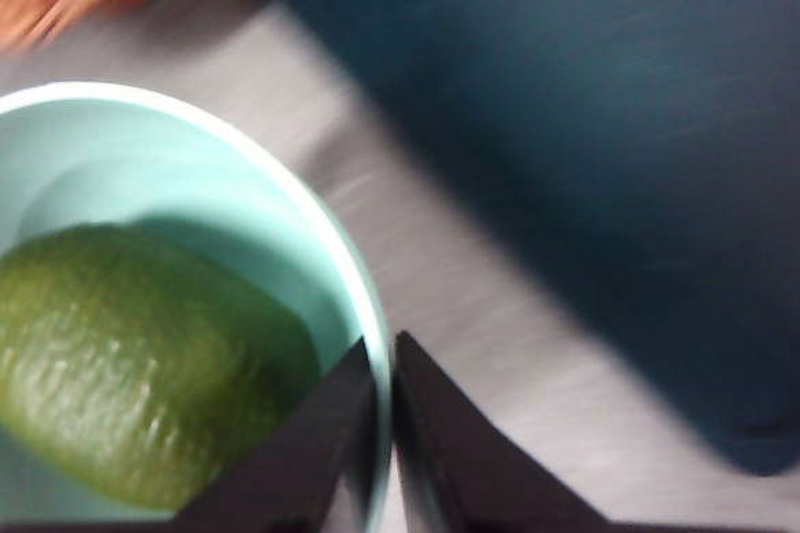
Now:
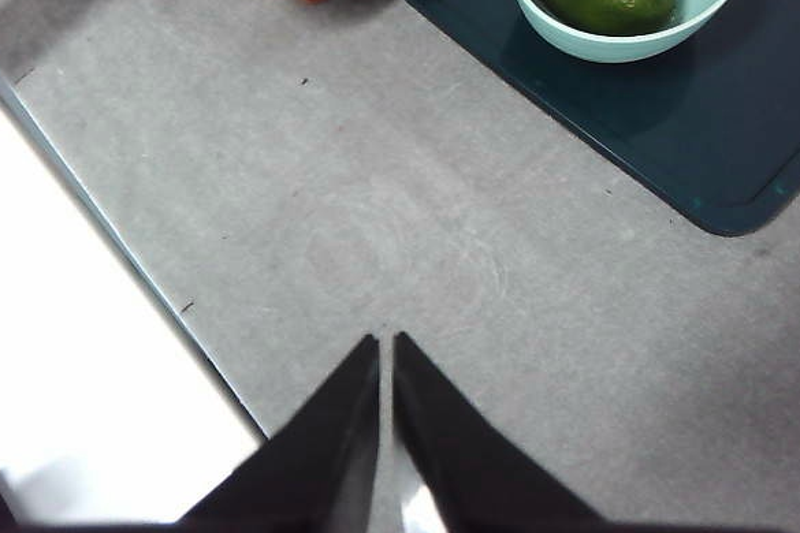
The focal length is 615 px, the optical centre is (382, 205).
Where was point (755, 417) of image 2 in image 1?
out of view
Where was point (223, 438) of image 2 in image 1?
out of view
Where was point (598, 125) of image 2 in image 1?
[561, 278]
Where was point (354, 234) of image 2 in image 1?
hidden
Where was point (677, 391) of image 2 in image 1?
out of view
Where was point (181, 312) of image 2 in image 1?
out of view
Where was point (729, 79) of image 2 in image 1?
[771, 206]
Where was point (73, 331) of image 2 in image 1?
out of view
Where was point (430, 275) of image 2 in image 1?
hidden
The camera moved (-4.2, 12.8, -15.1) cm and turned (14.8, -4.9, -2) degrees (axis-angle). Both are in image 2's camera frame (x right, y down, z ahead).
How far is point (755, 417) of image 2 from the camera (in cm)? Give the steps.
In image 1: out of view, so can't triangulate
Depth by eye ~ 29.2 cm
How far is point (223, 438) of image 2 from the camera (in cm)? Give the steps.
In image 1: out of view, so can't triangulate
Depth by eye ~ 33.3 cm
